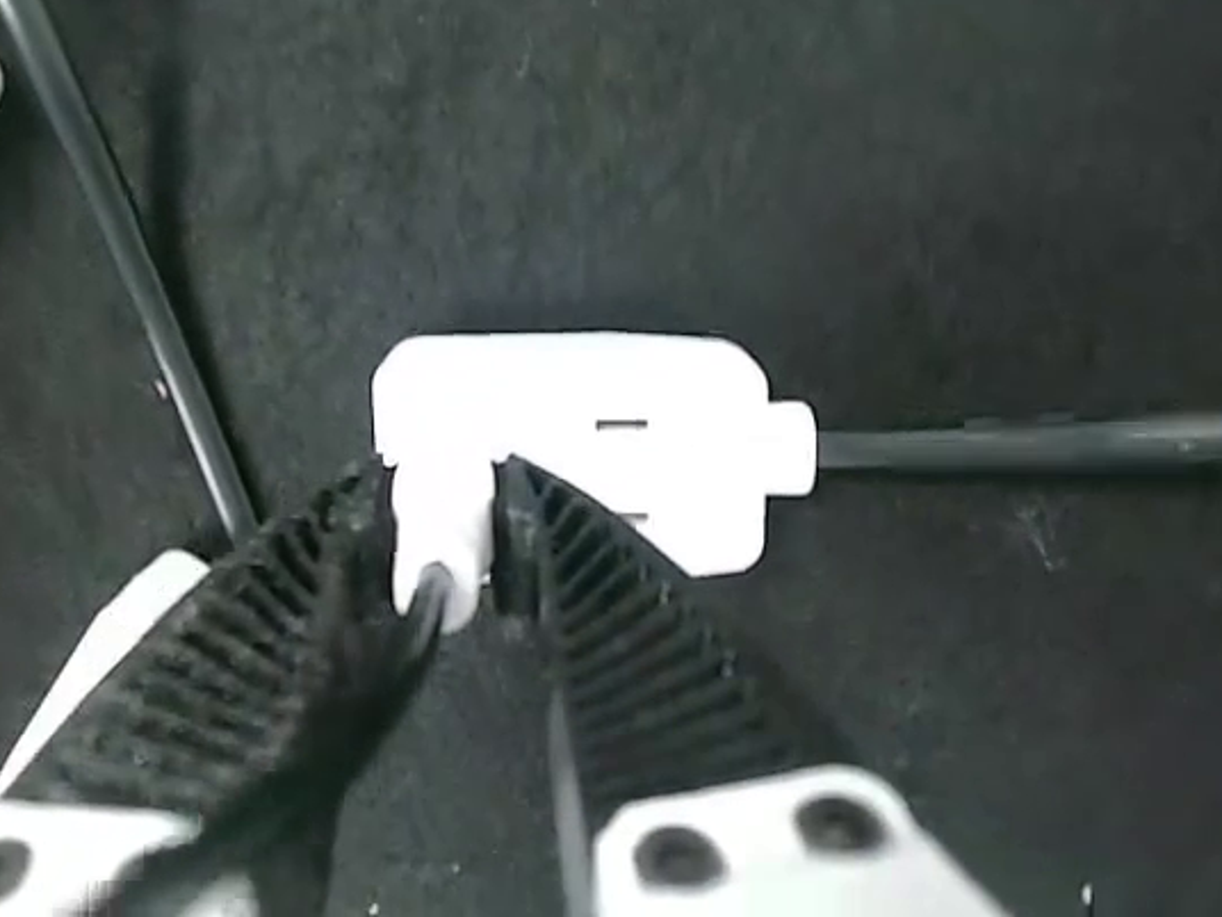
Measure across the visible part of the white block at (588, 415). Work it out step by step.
Actual size: about 5.6 cm
Opposite edges: (396, 348), (807, 492)
Size in the image = sqrt((807 - 396)^2 + (492 - 348)^2) = 435 px
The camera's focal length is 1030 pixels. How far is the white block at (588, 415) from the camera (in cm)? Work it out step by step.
Distance from the camera = focal length * actual size / size in the image = 1030 * 5.6 / 435 = 13.3 cm
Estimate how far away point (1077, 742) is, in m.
0.147
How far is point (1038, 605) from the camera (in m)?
0.143
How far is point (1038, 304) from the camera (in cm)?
13.5
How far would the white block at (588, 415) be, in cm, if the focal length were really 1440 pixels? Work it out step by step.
Distance from the camera = focal length * actual size / size in the image = 1440 * 5.6 / 435 = 18.5 cm
